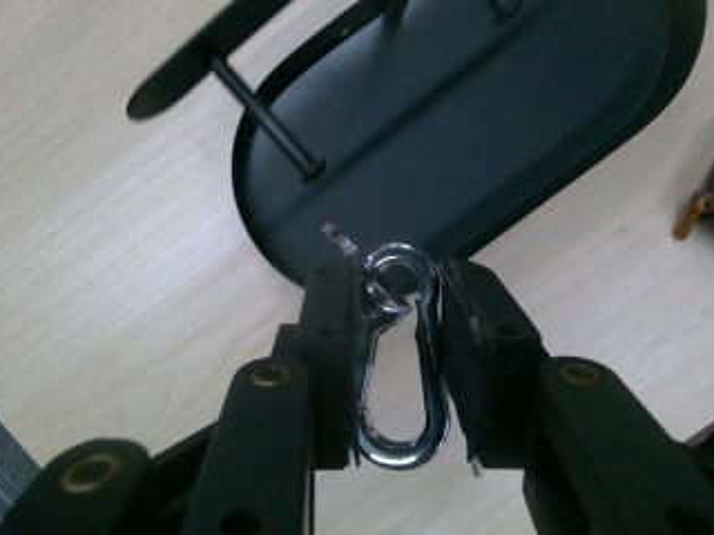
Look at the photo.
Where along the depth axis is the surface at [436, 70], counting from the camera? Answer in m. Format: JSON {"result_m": 0.295}
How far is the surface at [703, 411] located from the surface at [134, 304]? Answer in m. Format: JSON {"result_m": 0.389}
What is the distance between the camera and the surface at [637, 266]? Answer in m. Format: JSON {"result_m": 0.317}
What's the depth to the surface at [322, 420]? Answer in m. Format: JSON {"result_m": 0.077}
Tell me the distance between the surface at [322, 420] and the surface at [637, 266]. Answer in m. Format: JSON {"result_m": 0.307}
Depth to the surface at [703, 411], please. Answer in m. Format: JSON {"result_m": 0.332}
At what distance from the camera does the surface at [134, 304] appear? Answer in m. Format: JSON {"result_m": 0.309}
